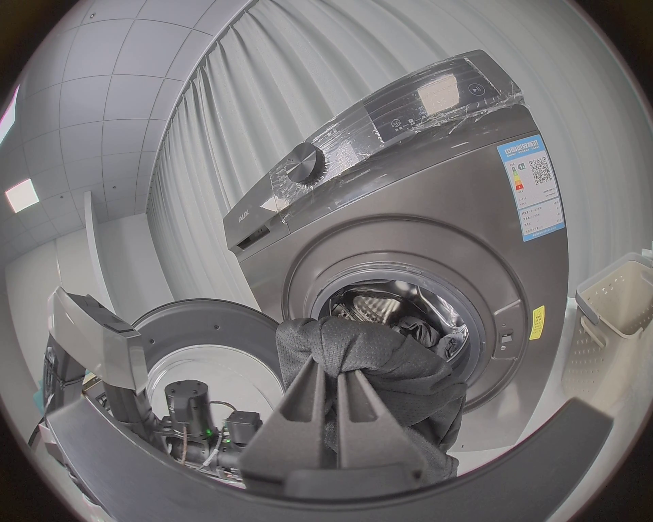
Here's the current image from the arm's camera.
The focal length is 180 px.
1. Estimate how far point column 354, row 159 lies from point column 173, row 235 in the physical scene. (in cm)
I'd say 280 centimeters.
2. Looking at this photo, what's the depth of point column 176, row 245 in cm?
The camera is 200 centimeters from point column 176, row 245.
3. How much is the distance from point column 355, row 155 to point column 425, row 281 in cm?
It's about 19 centimeters.
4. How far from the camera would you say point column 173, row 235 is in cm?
Somewhere near 197 centimeters.
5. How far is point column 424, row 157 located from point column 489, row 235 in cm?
~12 centimeters
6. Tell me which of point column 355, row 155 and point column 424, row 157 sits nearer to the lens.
Should be point column 424, row 157.
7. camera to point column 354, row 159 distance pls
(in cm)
20 centimeters or so.
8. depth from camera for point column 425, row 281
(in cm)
That's 21 centimeters.
